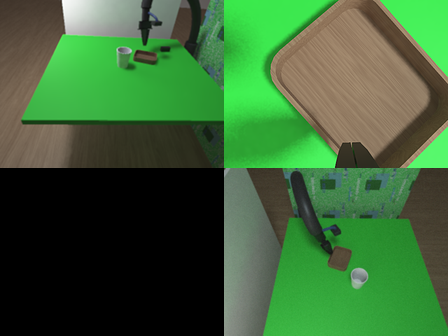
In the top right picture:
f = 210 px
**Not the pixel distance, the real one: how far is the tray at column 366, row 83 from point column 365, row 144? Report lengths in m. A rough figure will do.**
About 0.06m

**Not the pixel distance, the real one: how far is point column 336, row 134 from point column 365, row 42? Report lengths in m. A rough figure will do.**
About 0.09m

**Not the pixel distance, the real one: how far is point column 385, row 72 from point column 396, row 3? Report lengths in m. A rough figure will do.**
About 0.07m

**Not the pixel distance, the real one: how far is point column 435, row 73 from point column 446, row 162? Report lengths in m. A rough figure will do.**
About 0.09m

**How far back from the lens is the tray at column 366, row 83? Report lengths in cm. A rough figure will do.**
About 21cm

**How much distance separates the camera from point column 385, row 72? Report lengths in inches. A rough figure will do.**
About 8in

